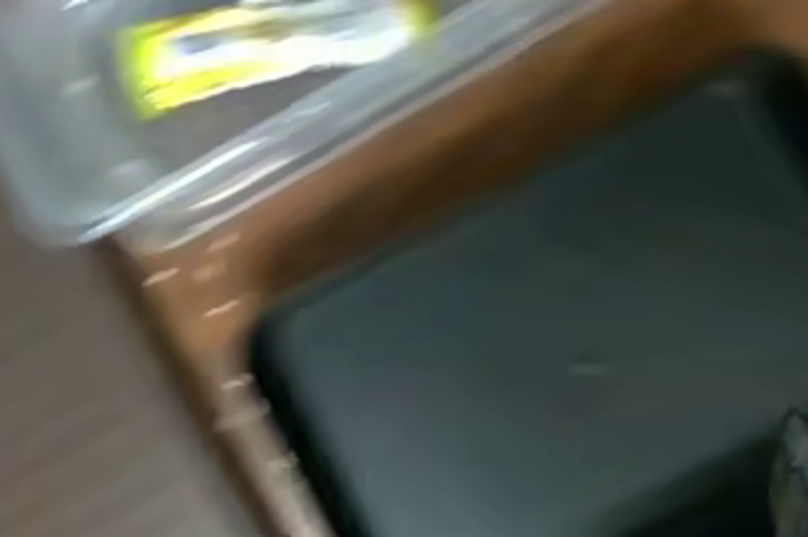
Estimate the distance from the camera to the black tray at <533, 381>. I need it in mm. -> I'd estimate 363mm.
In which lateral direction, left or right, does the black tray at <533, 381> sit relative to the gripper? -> Easy: right.
